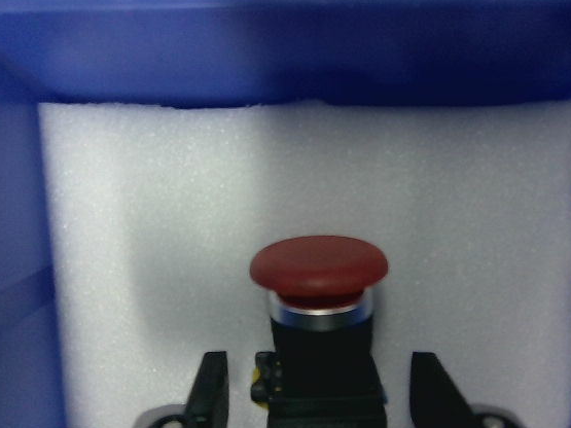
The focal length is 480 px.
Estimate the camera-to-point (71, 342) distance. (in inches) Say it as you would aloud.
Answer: Six inches
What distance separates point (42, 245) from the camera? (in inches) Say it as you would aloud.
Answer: Six inches
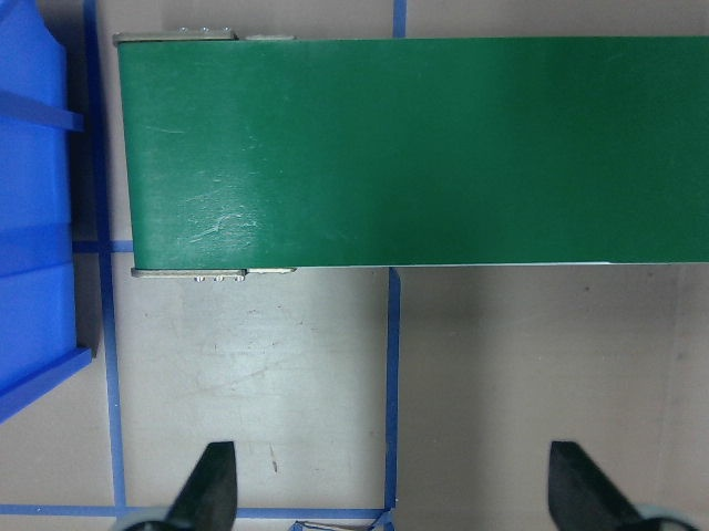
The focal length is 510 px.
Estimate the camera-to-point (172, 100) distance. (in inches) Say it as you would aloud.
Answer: Thirteen inches
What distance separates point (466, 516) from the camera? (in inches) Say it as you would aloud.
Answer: Eighteen inches
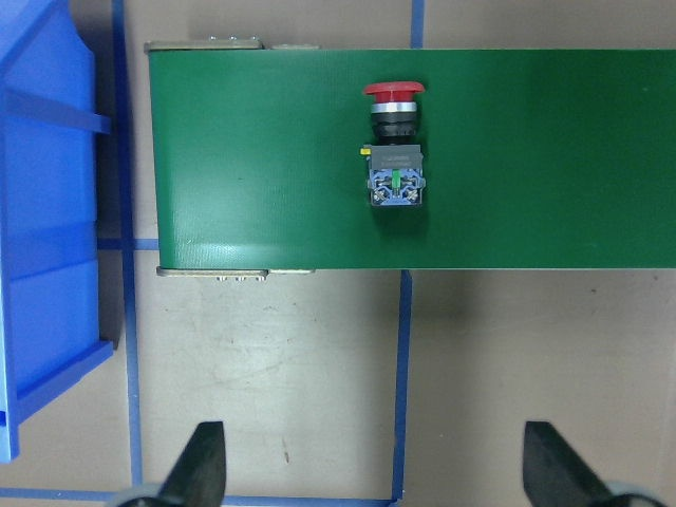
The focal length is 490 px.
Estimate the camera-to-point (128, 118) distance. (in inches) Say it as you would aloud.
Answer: Sixteen inches
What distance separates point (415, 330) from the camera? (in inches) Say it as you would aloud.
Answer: Seventeen inches
